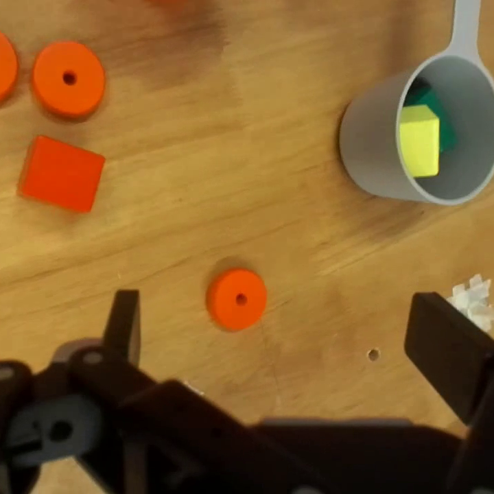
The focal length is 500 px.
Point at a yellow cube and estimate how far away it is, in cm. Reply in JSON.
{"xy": [419, 122], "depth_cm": 28.4}
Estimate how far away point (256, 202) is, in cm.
31.0
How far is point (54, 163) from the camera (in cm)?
22.9
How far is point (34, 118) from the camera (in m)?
0.256
